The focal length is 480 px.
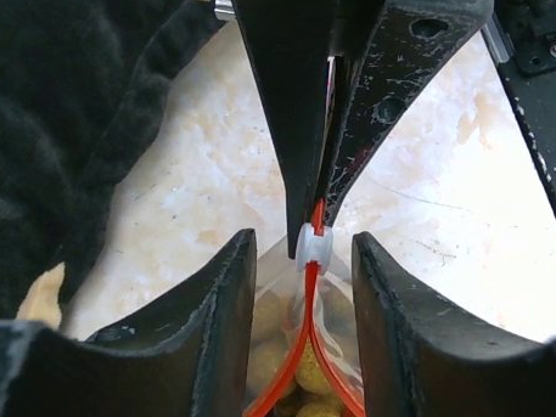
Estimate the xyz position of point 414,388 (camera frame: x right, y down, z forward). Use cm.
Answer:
(1.9, 2.5, 6.6)

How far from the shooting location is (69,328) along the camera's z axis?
0.41 m

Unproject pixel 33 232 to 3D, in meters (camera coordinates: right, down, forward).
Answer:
(-0.176, 0.017, 0.351)

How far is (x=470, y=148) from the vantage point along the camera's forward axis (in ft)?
1.27

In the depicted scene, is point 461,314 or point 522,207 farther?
point 522,207

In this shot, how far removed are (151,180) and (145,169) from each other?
0.01m

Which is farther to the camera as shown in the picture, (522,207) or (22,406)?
(522,207)

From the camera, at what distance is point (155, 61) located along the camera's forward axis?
15.58 inches

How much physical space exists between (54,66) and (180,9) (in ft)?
0.39

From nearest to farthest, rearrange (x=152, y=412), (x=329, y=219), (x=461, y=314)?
(x=152, y=412) < (x=461, y=314) < (x=329, y=219)

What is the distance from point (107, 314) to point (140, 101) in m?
0.18

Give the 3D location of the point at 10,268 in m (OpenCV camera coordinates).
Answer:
(-0.185, 0.041, 0.339)

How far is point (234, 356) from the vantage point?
109 mm

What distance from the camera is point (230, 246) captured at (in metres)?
0.14

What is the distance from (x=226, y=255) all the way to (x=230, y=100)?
34.7 centimetres

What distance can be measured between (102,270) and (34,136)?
0.450 ft

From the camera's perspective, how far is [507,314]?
0.34 meters

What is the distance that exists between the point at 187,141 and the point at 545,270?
32.0 cm

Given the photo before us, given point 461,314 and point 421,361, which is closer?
point 421,361

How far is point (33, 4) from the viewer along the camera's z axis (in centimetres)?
31.6

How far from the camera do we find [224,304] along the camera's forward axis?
0.10 meters

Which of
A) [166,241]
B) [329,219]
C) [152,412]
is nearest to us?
[152,412]

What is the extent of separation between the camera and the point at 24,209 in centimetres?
34.4
